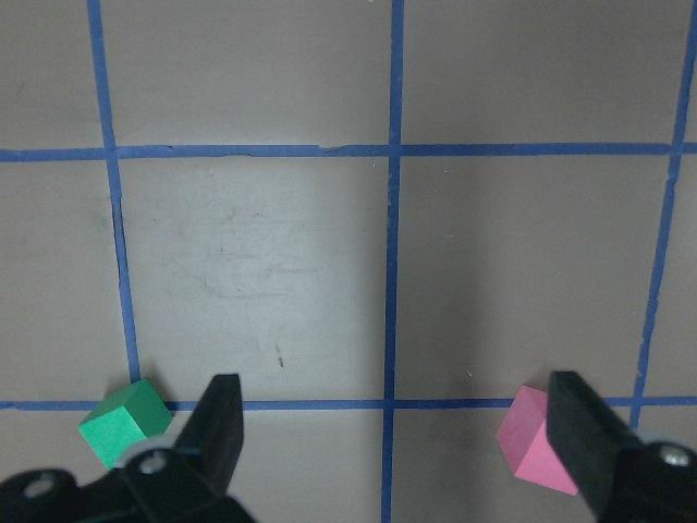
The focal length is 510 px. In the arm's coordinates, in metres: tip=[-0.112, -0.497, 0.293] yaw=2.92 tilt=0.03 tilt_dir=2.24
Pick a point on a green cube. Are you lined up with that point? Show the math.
Green cube: pixel (129, 416)
Spot straight below the gripper: (369, 229)
Gap right in the image: about -0.206 m
Gap up in the image: about -0.149 m
Image right, in the arm's axes = (cos(yaw), sin(yaw)) = (cos(2.92), sin(2.92)) = (-0.976, 0.220)
Image up, in the arm's axes = (-sin(yaw), cos(yaw)) = (-0.220, -0.976)
Move = gap right * image right + gap up * image up = -0.206 * (-0.976, 0.220) + (-0.149) * (-0.220, -0.976) = (0.234, 0.100) m
New position = tip + move = (-0.112, -0.497) + (0.234, 0.100) = (0.122, -0.397) m
Length of the move = sqrt(0.234^2 + 0.100^2) = 0.254 m
Lined up (within 0.02 m)? 0.254 >= 0.02, so no
